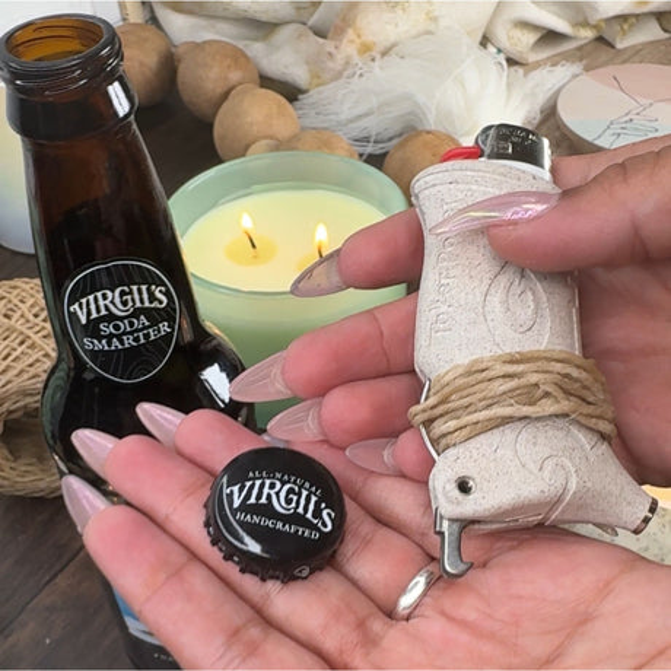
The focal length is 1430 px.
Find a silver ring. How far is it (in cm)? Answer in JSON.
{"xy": [416, 591], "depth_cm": 32.6}
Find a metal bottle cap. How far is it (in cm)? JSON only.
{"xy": [276, 514], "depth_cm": 31.9}
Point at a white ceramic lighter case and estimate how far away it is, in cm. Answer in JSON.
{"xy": [495, 326], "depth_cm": 31.7}
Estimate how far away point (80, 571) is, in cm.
38.6
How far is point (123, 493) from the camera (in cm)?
33.8
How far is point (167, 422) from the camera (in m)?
0.343
